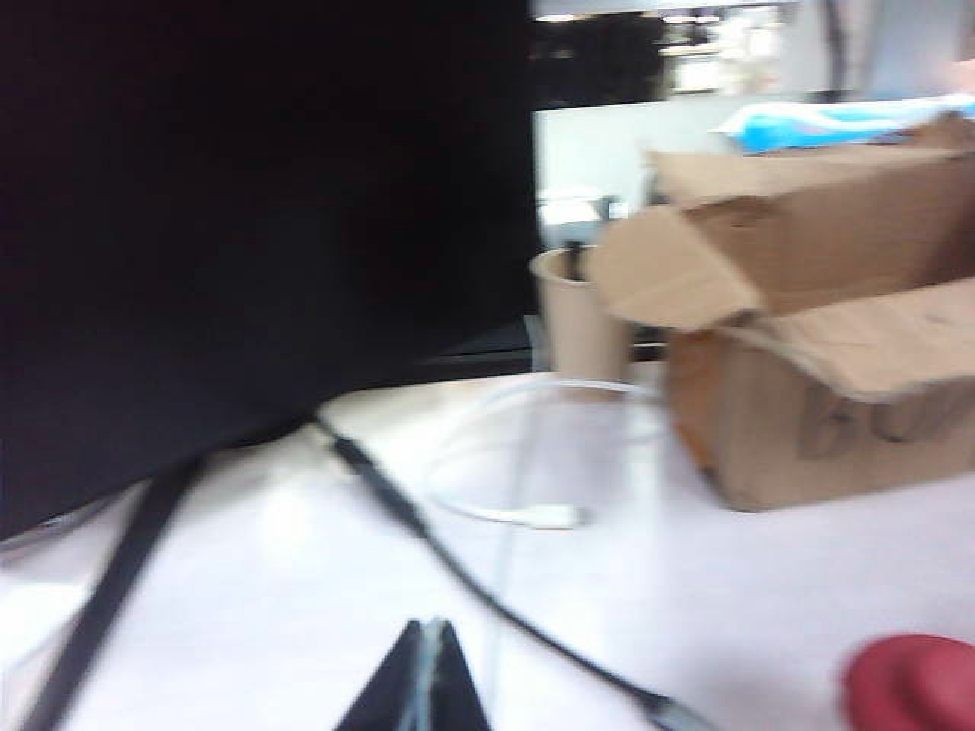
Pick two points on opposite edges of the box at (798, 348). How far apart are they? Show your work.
True span: about 19.7 cm
Edges: (774, 155), (818, 498)
Apparent span = sqrt((818 - 774)^2 + (498 - 155)^2) = 346 px
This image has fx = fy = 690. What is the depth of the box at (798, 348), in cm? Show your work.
Distance from the camera = focal length * true span / apparent span = 690 * 19.7 / 346 = 39.3 cm
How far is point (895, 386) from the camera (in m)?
0.247
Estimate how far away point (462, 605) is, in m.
0.324
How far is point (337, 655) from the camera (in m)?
0.304
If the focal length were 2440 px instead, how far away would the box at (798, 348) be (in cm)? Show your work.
Distance from the camera = focal length * true span / apparent span = 2440 * 19.7 / 346 = 138.9 cm
